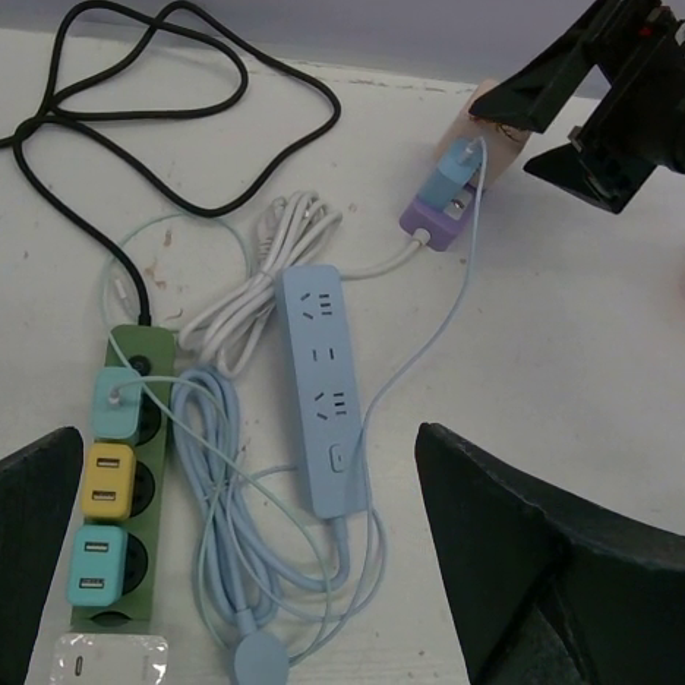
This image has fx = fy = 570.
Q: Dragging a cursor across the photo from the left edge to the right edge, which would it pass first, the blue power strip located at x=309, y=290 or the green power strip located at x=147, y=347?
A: The green power strip.
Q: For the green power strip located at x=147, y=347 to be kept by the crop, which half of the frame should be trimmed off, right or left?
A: Right.
